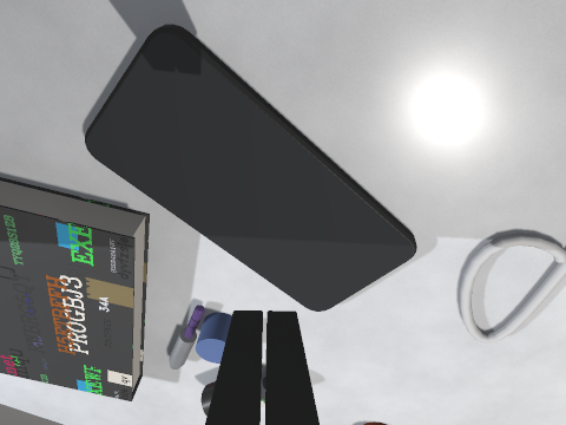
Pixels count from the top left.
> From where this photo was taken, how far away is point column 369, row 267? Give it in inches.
8.3
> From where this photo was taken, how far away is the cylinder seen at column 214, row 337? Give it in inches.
9.5
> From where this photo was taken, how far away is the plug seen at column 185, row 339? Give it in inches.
10.3
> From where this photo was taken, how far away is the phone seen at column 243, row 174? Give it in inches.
7.3
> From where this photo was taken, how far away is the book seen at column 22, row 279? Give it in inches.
8.9
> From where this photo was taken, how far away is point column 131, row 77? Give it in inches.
6.5
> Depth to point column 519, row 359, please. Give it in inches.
10.1
